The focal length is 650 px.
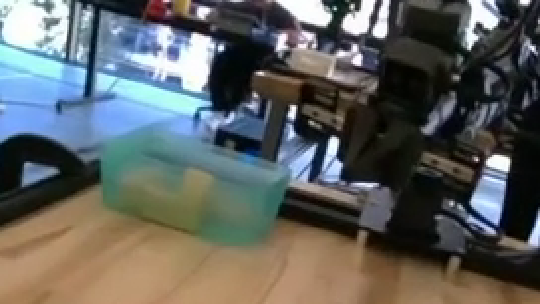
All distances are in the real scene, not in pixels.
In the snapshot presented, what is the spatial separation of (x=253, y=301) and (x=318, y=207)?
0.869 ft

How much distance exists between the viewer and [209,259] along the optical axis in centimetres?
60.5

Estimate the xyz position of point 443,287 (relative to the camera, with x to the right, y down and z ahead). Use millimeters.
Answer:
(183, 143, 667)

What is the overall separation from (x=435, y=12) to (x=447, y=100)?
0.082 m

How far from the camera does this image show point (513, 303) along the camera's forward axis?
66.6cm

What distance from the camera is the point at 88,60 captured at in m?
4.975

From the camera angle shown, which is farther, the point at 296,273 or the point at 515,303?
the point at 515,303

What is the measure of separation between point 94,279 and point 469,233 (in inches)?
18.41

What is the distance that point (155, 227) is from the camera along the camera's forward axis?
2.148 feet

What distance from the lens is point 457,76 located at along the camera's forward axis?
25.22 inches

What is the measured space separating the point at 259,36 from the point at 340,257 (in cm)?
393.7

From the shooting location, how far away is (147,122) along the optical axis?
15.347 feet

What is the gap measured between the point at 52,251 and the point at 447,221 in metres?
0.466

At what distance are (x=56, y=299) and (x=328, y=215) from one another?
376mm

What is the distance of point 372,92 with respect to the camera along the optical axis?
0.595 meters

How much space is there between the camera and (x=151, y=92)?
5.090 meters

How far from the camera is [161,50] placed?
5.028 metres

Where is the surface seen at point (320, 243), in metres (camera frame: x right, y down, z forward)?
(0.057, 0.103, 0.715)

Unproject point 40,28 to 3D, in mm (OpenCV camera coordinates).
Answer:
(-1722, -908, 4972)
